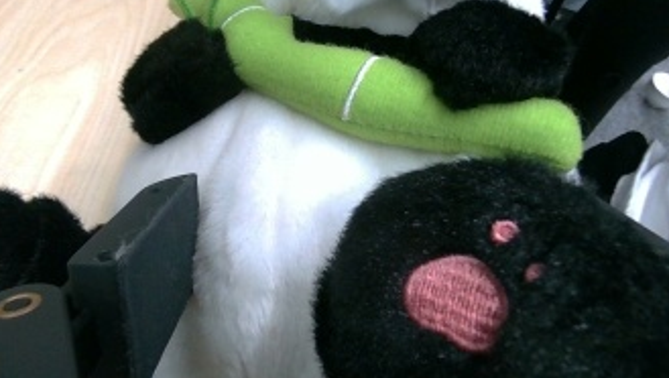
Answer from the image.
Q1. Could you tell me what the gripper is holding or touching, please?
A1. The gripper doesn't appear to be gripping anything, though its dark jaw is right beside a plush toy and may be touching it.

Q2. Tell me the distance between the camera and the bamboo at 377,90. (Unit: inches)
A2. From the lens, the bamboo at 377,90 is about 3.9in away.

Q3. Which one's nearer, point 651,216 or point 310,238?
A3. Measured from the camera, the closer of point 651,216 and point 310,238 is point 310,238.

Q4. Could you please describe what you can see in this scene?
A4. A black and white plush toy fills most of the view, with a green stuffed stalk lying across it and a pink embroidered paw pad on one foot. A light wood-grain surface shows at the upper left. Dark gripper parts are visible at the lower left.

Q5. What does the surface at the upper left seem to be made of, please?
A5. It seems to be made of light-coloured wood or a wood-effect material.

